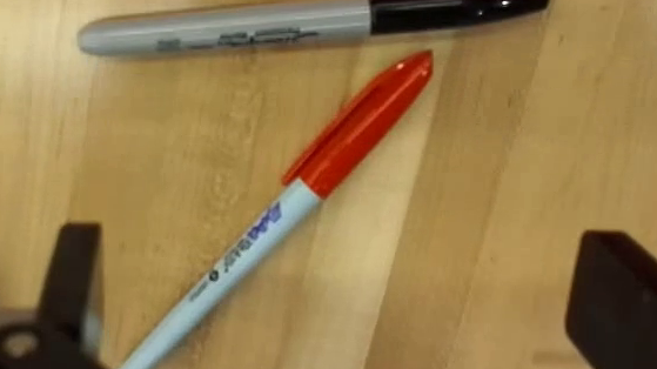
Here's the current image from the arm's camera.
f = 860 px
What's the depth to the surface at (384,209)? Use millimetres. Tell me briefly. The surface at (384,209) lies at roughly 279 mm from the camera.
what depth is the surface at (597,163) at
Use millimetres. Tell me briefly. The z-distance from the camera to the surface at (597,163) is 282 mm.
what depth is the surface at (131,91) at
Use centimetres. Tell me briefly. From the lens, the surface at (131,91) is about 26.0 cm away.
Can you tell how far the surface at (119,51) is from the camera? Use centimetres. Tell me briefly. In this image, the depth of the surface at (119,51) is roughly 24.7 cm.
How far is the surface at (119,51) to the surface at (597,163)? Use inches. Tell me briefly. Taking depth into account, the surface at (119,51) and the surface at (597,163) are 5.9 in apart.
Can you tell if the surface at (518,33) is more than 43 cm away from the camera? No
